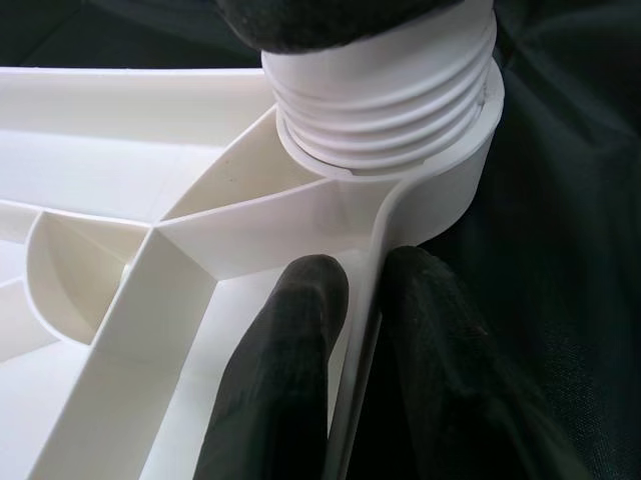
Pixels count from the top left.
The spot at pixel (175, 140) sits 19.1 cm from the camera.
Judging by eye, the spot at pixel (390, 206) is 8.9 cm from the camera.
The photo places the spot at pixel (38, 282) at a depth of 12.7 cm.
The depth of the spot at pixel (536, 153) is 14.8 cm.
In this image, the depth of the spot at pixel (93, 231) is roughly 14.1 cm.
The spot at pixel (38, 282) and the spot at pixel (390, 206) sit about 11.3 cm from each other.
The spot at pixel (261, 129) lies at roughly 13.3 cm from the camera.
The spot at pixel (190, 216) is at a depth of 12.1 cm.
